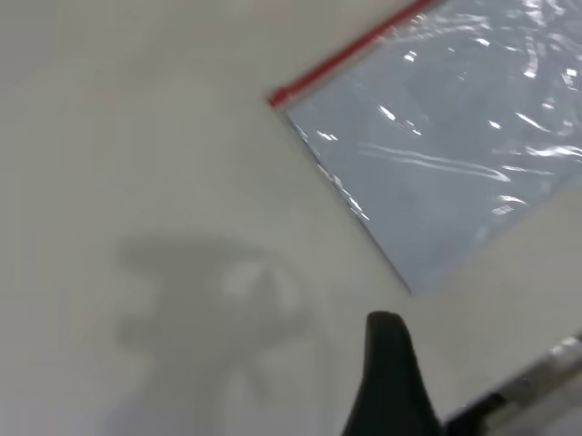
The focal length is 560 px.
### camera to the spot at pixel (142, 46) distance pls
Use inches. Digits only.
20.2

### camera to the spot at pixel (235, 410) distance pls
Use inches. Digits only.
20.0

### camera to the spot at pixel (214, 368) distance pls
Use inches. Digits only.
19.9

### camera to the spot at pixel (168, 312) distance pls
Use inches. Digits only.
19.8

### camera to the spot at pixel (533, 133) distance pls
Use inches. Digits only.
22.4

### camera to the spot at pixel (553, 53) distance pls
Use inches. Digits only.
22.8

